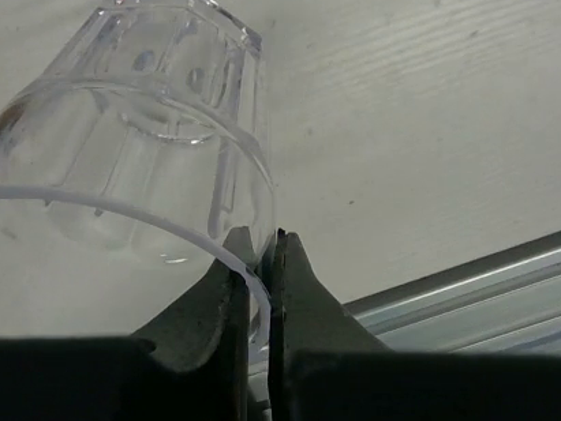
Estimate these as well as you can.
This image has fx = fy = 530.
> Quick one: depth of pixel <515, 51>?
About 25.1 cm.
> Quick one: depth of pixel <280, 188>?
About 28.1 cm.
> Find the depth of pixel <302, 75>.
About 25.4 cm.
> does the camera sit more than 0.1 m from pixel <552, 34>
Yes.
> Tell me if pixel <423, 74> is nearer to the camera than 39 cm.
Yes.
